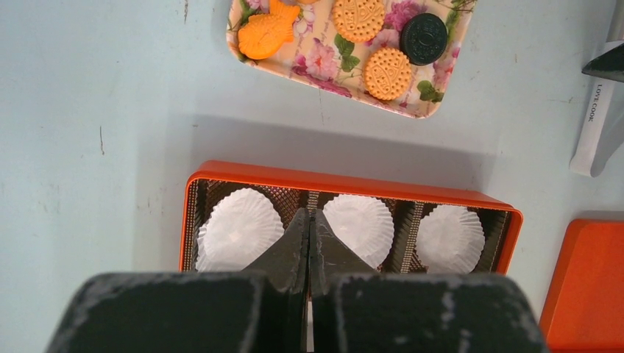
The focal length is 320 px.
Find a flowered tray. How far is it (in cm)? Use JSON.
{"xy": [321, 60], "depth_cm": 29.9}
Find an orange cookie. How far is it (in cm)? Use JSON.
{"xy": [386, 69], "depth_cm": 30.0}
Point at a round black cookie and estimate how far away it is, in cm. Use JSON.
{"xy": [423, 34], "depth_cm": 29.6}
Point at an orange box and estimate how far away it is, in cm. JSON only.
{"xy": [280, 183], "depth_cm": 26.5}
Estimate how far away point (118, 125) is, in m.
0.28
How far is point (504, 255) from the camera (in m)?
0.32
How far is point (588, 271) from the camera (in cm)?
41.2
